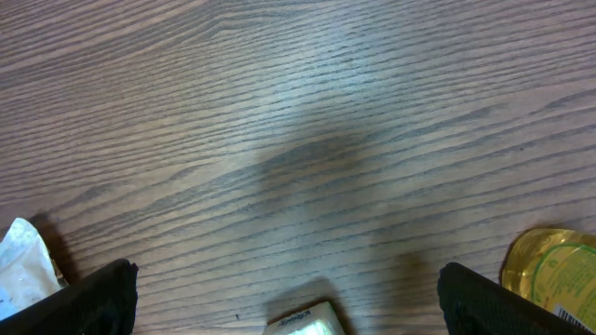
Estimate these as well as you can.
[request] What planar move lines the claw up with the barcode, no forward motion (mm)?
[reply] 127 right / 49 down
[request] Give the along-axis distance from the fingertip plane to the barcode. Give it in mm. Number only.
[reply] 24
